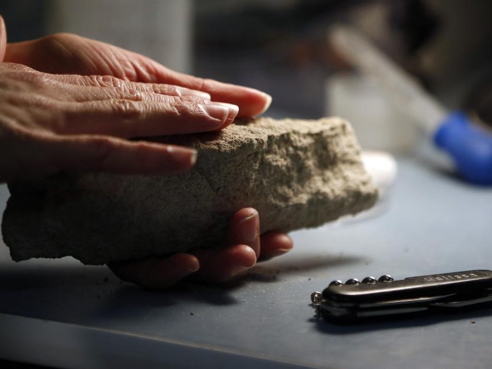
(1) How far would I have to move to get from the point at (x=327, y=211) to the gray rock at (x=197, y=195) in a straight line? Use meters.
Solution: I'd say 0.079 m.
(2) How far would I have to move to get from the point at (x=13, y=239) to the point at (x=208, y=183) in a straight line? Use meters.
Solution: I'd say 0.089 m.
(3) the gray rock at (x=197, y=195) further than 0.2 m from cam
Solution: Yes
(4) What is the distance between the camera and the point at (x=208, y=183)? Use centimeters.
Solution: I'd say 39.5 cm.
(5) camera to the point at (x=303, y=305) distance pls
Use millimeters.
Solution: I'd estimate 377 mm.
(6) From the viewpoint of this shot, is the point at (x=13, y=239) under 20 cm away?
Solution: No
